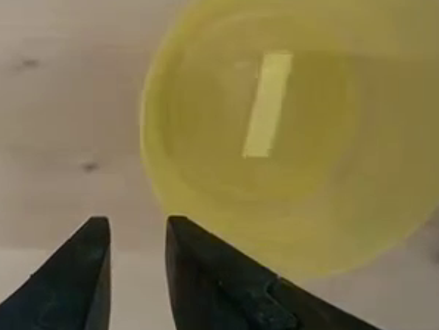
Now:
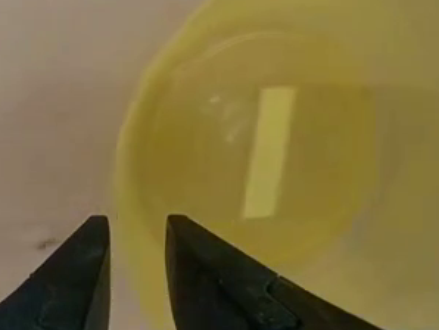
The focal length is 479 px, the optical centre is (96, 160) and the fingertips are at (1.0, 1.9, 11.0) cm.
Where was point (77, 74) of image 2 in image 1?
[118, 37]
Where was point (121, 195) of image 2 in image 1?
[148, 137]
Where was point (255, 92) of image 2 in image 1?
[259, 55]
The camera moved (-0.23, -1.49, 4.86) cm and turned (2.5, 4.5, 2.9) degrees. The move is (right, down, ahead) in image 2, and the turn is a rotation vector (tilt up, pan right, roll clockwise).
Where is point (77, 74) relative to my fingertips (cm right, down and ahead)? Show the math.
Match in image 1: (118, 37)
Lens distortion: small
With the camera's turn undone = (118, 37) rotated by (-2.5, -4.5, -2.9) degrees = (75, 59)
Disparity in y = 59 - 74 = -15 px
Pixels from centre = 59 - 160 = -101 px
Depth = (focal length × move down - pixels from centre × move ahead) / disparity = (479 × (-1.49) - (-101) × 4.86) / (-15) = (-713.71 - (-490.86)) / (-15) = -222.85 / (-15) = 14.9 cm
Right of the camera = (x - centre x) × depth / focal length = (77 - 96) × 14.9 / 479 = -0.6 cm
Down from the camera = (y - centre y) × depth / focal length = (74 - 160) × 14.9 / 479 = -2.7 cm
Offset = (right, down, depth) - fingertips = (-0.6, -2.7, 14.9) - (1.0, 1.9, 11.0) = (-1.6, -4.6, 3.9) cm
If I closed now, would that point be between the fingertips? no
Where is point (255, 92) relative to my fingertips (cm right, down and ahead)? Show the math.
Match in image 1: (259, 55)
Lens distortion: small
With the camera's turn undone = (259, 55) rotated by (-2.5, -4.5, -2.9) degrees = (212, 72)
Disparity in x = 212 - 255 = -43 px
Pixels from centre = 212 - 96 = 116 px
Depth = (focal length × move right - pixels from centre × move ahead) / disparity = (479 × (-0.23) - 116 × 4.86) / (-43) = (-110.17 - 563.76) / (-43) = -673.93 / (-43) = 15.7 cm
Right of the camera = (x - centre x) × depth / focal length = (255 - 96) × 15.7 / 479 = 5.2 cm
Down from the camera = (y - centre y) × depth / focal length = (92 - 160) × 15.7 / 479 = -2.2 cm
Offset = (right, down, depth) - fingertips = (5.2, -2.2, 15.7) - (1.0, 1.9, 11.0) = (4.2, -4.1, 4.7) cm
If I closed now, would that point be between the fingertips? no
